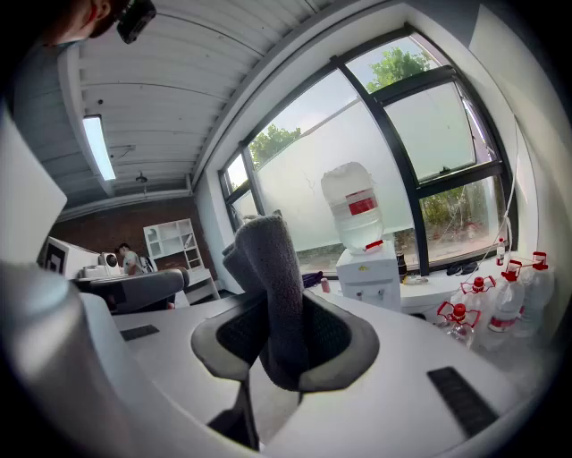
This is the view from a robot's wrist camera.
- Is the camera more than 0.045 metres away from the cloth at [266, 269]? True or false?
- True.
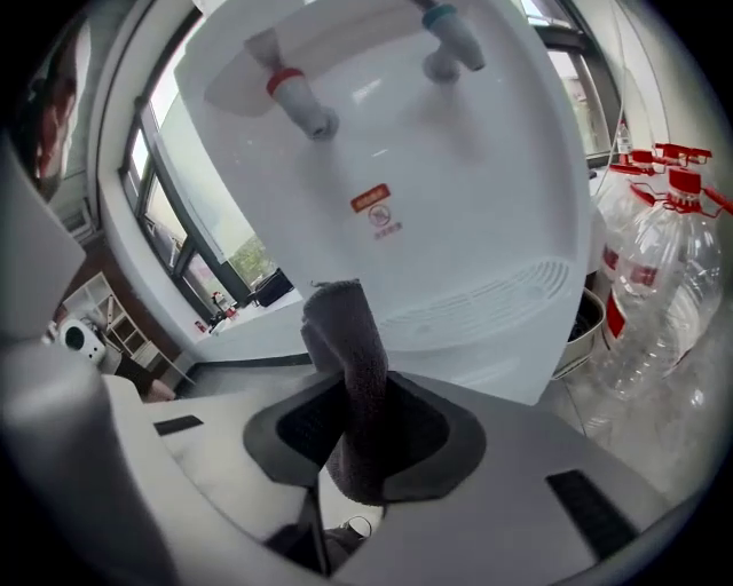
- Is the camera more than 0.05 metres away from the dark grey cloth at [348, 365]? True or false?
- True.
